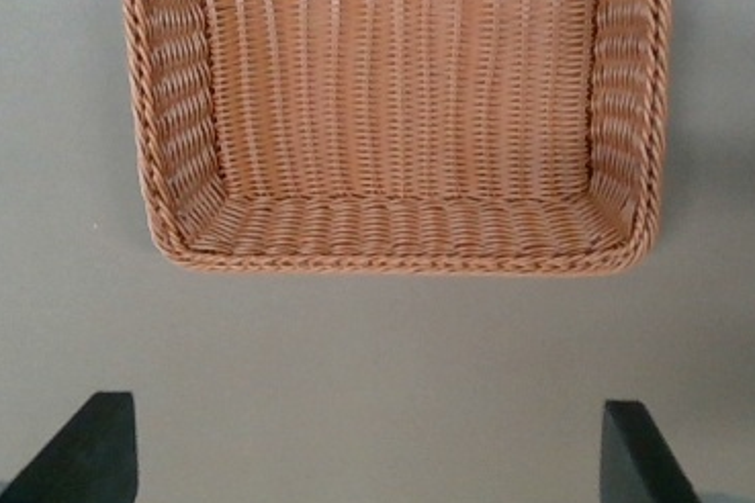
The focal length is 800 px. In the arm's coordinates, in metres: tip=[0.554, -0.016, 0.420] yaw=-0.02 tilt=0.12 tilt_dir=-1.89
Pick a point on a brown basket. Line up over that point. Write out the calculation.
Brown basket: at (383, 84)
Spot straight below the gripper: (426, 110)
Offset right in the picture ~ -0.030 m
Offset up in the picture ~ 0.019 m
Picture right, in the arm's axes = (cos(yaw), sin(yaw)) = (cos(-0.02), sin(-0.02)) = (1.000, -0.020)
Picture up, in the arm's axes = (-sin(yaw), cos(yaw)) = (0.020, 1.000)
Move = offset right * picture right + offset up * picture up = -0.030 * (1.000, -0.020) + 0.019 * (0.020, 1.000) = (-0.030, 0.020) m
New position = tip + move = (0.554, -0.016) + (-0.030, 0.020) = (0.524, 0.004) m
Length of the move = sqrt((-0.030)**2 + 0.020**2) = 0.036 m
Lined up before moving (within 0.02 m)? 0.036 >= 0.02, so no
